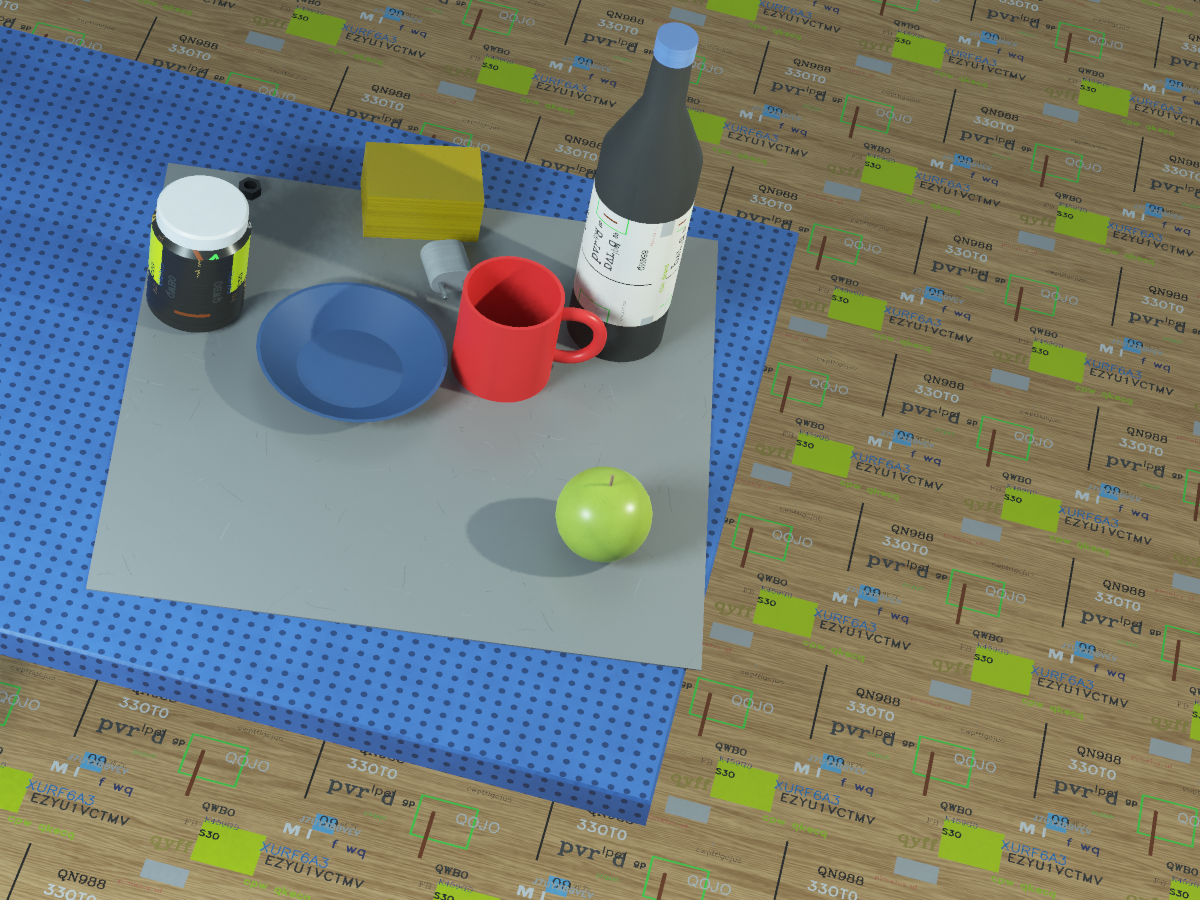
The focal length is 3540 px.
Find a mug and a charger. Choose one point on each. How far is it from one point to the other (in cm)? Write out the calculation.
Mug: at (514, 329), depth ≈ 261.7 cm
Charger: at (445, 265), depth ≈ 272.9 cm
Difference in the image plane ≈ 7.7 cm
Depth difference = 272.9 - 261.7 = 11.2 cm
Total distance = √(difference in the image plane² + depth difference²) = √(7.7² + 11.2²) = 13.6 cm
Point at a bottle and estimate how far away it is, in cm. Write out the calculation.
Pixel: (641, 208)
Edges: (594, 181), (693, 202)
Size in pixels = √((693 - 594)² + (202 - 181)²) = 101 px
True size ≈ 7.5 cm
Distance from the camera = focal length × true size / size in pixels = 3540 × 7.5 / 101 = 262.9 cm
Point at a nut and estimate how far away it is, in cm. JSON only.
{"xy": [252, 185], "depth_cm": 278.6}
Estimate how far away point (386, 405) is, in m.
2.645
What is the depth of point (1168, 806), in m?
3.459
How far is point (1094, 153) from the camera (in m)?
4.084
